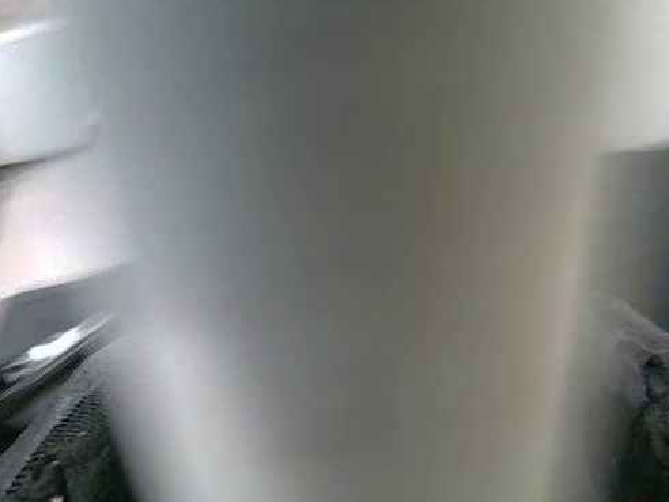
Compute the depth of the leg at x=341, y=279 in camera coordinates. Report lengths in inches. Depth: 1.9 in.
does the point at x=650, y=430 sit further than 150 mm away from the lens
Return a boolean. False
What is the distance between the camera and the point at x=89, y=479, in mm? 62 mm.
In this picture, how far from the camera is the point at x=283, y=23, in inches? Roughly 1.6 in.
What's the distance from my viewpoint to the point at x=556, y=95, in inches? 1.8 in, roughly.
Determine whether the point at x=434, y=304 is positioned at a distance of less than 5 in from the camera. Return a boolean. True
